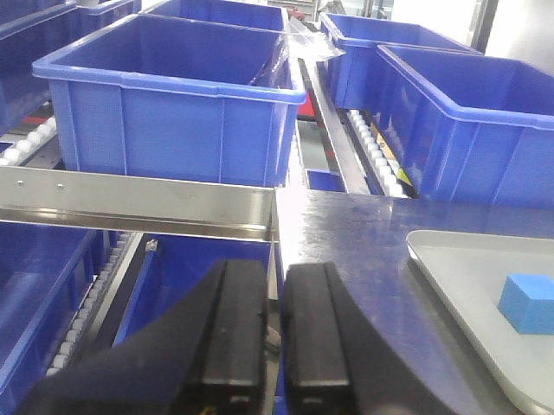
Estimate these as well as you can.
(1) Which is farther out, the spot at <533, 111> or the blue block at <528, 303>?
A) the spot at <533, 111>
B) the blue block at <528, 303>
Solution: A) the spot at <533, 111>
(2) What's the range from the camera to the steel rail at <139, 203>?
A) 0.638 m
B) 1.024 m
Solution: A) 0.638 m
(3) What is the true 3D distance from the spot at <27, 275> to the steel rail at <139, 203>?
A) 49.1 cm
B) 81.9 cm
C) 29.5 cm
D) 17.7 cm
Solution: B) 81.9 cm
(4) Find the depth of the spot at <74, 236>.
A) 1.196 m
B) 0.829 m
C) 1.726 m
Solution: A) 1.196 m
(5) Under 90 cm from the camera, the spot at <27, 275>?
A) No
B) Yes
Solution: A) No
